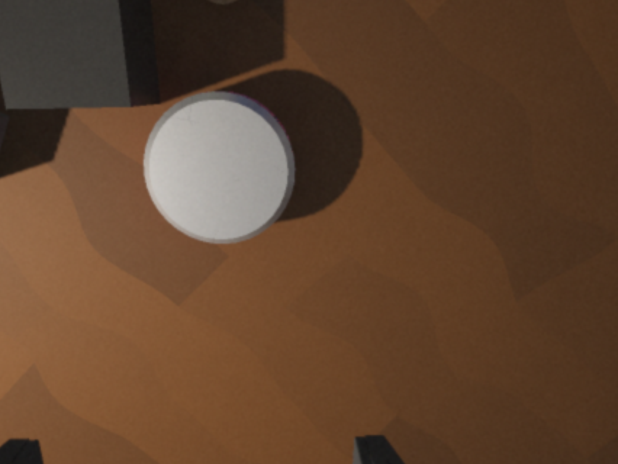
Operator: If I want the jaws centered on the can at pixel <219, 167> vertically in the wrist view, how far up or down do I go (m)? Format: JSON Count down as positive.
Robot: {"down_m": -0.033}
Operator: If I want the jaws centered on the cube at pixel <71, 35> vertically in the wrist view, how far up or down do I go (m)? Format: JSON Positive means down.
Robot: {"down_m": -0.096}
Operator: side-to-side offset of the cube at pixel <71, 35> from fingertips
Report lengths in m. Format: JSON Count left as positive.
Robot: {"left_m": 0.076}
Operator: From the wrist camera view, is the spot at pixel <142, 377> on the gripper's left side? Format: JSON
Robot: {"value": true}
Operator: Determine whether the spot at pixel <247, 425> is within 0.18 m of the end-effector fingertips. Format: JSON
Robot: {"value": false}
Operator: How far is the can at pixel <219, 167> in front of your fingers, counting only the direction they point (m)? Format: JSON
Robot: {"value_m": 0.184}
